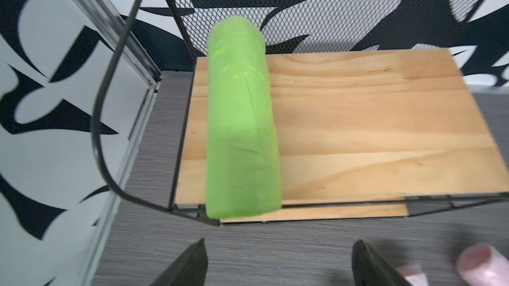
depth check: the labelled pink roll at x=485, y=269 vs the green roll at x=243, y=162, which is farther Farther: the labelled pink roll
the green roll at x=243, y=162 how wide roughly 4.6 centimetres
Can u tell how long the green roll at x=243, y=162 is Approximately 15.0 centimetres.
